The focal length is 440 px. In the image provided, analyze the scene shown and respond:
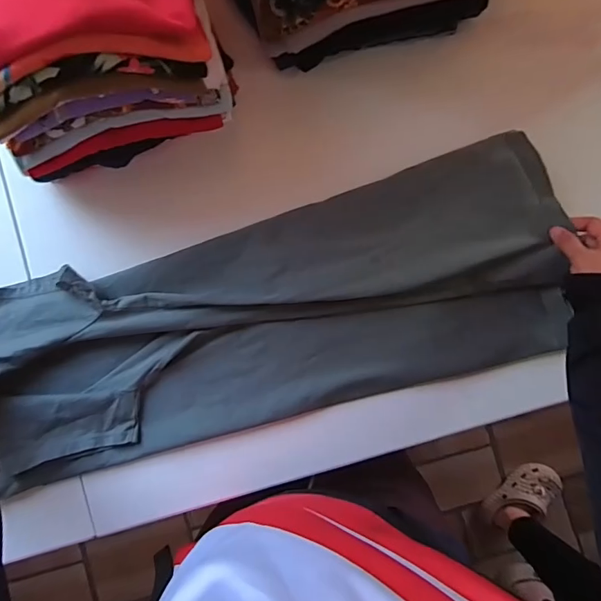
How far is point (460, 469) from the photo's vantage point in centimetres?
129.3

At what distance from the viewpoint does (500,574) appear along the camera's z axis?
1.238m

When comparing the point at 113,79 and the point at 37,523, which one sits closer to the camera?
the point at 113,79

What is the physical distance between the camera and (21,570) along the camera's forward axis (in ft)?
3.585

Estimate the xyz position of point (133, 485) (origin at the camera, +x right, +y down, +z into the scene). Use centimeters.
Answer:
(-21.1, 23.4, 55.1)

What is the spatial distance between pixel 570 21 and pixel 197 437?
71.7cm

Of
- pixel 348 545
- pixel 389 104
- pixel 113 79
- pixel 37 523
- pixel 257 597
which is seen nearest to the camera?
pixel 257 597

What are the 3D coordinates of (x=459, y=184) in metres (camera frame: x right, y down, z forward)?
(0.193, -0.142, 0.553)

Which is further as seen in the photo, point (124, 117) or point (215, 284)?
point (215, 284)

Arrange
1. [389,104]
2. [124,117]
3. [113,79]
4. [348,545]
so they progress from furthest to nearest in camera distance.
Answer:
[389,104], [124,117], [113,79], [348,545]

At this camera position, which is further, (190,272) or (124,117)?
(190,272)

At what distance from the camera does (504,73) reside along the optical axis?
0.612m

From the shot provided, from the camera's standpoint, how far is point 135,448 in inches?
20.97

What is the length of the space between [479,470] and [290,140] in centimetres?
111.8

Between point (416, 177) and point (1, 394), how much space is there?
56.7 cm

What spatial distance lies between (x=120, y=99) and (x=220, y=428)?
378 millimetres

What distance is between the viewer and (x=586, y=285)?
47.4 centimetres

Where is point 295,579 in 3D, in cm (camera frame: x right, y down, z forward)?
(-0.4, 18.1, 28.9)

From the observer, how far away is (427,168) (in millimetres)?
556

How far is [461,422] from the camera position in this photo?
1.842 ft

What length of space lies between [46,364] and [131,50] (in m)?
0.367

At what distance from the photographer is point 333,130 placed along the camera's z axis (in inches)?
23.18

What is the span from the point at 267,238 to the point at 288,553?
13.57 inches
